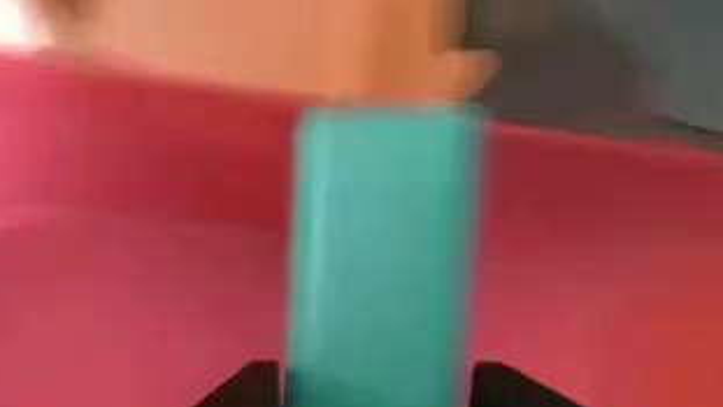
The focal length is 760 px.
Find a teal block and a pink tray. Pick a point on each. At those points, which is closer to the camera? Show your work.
Teal block: at (389, 161), depth: about 9.6 cm
Pink tray: at (59, 287), depth: about 18.6 cm
Compare the depths: 9.6 < 18.6
Answer: teal block
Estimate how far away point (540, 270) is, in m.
0.215
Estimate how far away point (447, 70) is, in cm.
17.6
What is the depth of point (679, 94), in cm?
24.8
